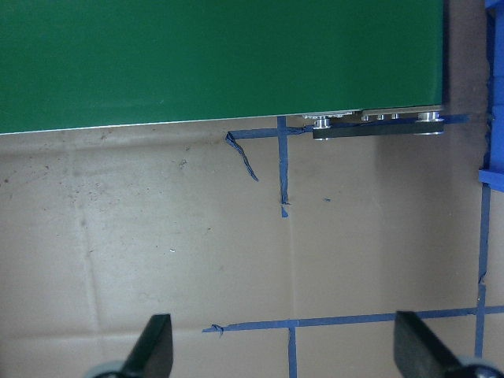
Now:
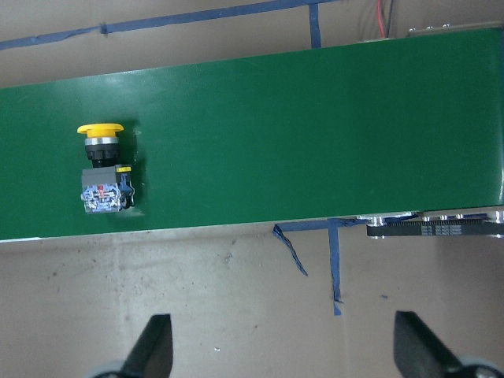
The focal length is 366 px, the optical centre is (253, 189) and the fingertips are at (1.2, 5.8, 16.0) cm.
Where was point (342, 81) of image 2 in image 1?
out of view
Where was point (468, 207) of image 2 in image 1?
[403, 106]
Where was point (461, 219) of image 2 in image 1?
[396, 118]
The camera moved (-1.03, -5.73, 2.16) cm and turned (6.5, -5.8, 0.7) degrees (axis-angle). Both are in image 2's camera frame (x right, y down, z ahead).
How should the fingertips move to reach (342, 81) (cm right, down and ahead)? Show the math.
Same point in image 1: out of view, so can't triangulate
Depth ≈ 32.5 cm
Right of the camera = (x − centre x) × depth ÷ focal length = (342 − 253) × 32.5 ÷ 366 = 7.9 cm
Down from the camera = (y − centre y) × depth ÷ focal length = (81 − 189) × 32.5 ÷ 366 = -9.6 cm
Offset = (right, down, depth) − fingertips = (7.9, -9.6, 32.5) − (1.2, 5.8, 16.0) = (6.7, -15.4, 16.5) cm
If I closed now, would that point be between the fingertips? no
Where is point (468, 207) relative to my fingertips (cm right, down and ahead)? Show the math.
Same point in image 1: (403, 106)
Lens distortion: small
Without the rotation = (403, 106) rotated by (-6.5, 5.8, -0.7) degrees = (444, 144)
Shift in y = 144 − 207 = -63 px
Pixels from centre = 144 − 189 = -45 px
Depth = (focal length × move down − pixels from centre × move ahead) ÷ shift = (366 × (-5.73) − (-45) × 2.16) ÷ (-63) = (-2097.18 − (-97.2)) ÷ (-63) = -1999.98 ÷ (-63) = 31.7 cm
Right of the camera = (x − centre x) × depth ÷ focal length = (468 − 253) × 31.7 ÷ 366 = 18.6 cm
Down from the camera = (y − centre y) × depth ÷ focal length = (207 − 189) × 31.7 ÷ 366 = 1.6 cm
Offset = (right, down, depth) − fingertips = (18.6, 1.6, 31.7) − (1.2, 5.8, 16.0) = (17.4, -4.2, 15.7) cm
If I closed now, would that point be between the fingertips? no
